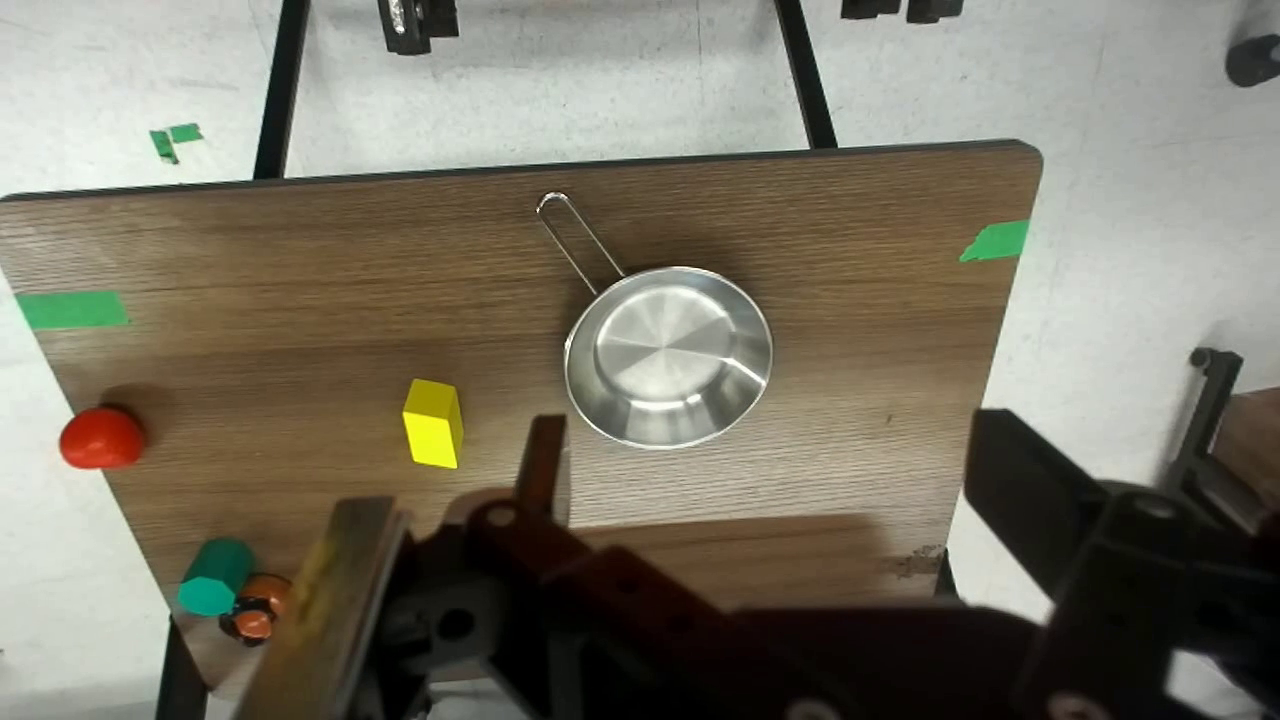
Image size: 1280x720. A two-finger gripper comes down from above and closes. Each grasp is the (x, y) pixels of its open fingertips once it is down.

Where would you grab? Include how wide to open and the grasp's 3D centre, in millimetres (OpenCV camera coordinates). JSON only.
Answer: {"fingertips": [[178, 556], [290, 599]], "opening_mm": 83, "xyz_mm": [-297, 162, 543]}

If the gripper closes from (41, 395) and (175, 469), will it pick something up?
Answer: Yes

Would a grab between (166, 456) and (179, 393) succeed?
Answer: No

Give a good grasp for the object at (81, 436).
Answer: [[88, 381], [122, 472]]

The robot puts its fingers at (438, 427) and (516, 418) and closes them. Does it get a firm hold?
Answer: No

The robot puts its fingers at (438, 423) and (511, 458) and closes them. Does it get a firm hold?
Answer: No

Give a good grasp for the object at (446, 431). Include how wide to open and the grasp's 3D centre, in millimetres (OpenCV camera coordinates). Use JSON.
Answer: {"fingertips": [[395, 416], [481, 417]], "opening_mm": 57, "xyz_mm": [-133, 38, 490]}

